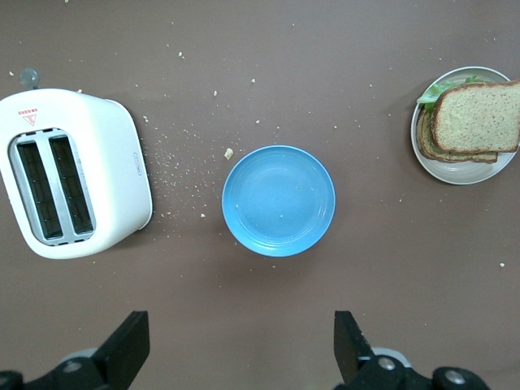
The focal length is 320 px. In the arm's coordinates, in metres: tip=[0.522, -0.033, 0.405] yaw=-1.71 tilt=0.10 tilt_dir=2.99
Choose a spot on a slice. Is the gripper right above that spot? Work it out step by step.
Slice: at (475, 119)
Going straight down, the gripper lands at: (257, 189)
Offset right in the image: about 0.310 m
Offset up in the image: about 0.110 m
Image right, in the arm's axes = (cos(yaw), sin(yaw)) = (cos(-1.71), sin(-1.71)) = (-0.139, -0.990)
Image up, in the arm's axes = (-sin(yaw), cos(yaw)) = (0.990, -0.139)
Move = offset right * image right + offset up * image up = 0.310 * (-0.139, -0.990) + 0.110 * (0.990, -0.139) = (0.066, -0.322) m
Target = tip + move = (0.522, -0.033) + (0.066, -0.322) = (0.588, -0.355) m
Distance to move = sqrt(0.066^2 + (-0.322)^2) = 0.329 m
Lined up (within 0.02 m)? 0.329 >= 0.02, so no
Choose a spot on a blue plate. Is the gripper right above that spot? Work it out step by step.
Blue plate: at (279, 198)
Going straight down, the gripper lands at: (257, 189)
Offset right in the image: about 0.039 m
Offset up in the image: about -0.017 m
Image right, in the arm's axes = (cos(yaw), sin(yaw)) = (cos(-1.71), sin(-1.71)) = (-0.139, -0.990)
Image up, in the arm's axes = (-sin(yaw), cos(yaw)) = (0.990, -0.139)
Move = offset right * image right + offset up * image up = 0.039 * (-0.139, -0.990) + (-0.017) * (0.990, -0.139) = (-0.022, -0.036) m
Target = tip + move = (0.522, -0.033) + (-0.022, -0.036) = (0.500, -0.069) m
Distance to move = sqrt((-0.022)^2 + (-0.036)^2) = 0.042 m
Lined up (within 0.02 m)? 0.042 >= 0.02, so no
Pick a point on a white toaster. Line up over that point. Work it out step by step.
White toaster: at (73, 170)
Going straight down, the gripper lands at: (257, 189)
Offset right in the image: about -0.239 m
Offset up in the image: about 0.056 m
Image right, in the arm's axes = (cos(yaw), sin(yaw)) = (cos(-1.71), sin(-1.71)) = (-0.139, -0.990)
Image up, in the arm's axes = (-sin(yaw), cos(yaw)) = (0.990, -0.139)
Move = offset right * image right + offset up * image up = -0.239 * (-0.139, -0.990) + 0.056 * (0.990, -0.139) = (0.089, 0.229) m
Target = tip + move = (0.522, -0.033) + (0.089, 0.229) = (0.611, 0.196) m
Distance to move = sqrt(0.089^2 + 0.229^2) = 0.246 m
Lined up already (within 0.02 m)? 0.246 >= 0.02, so no
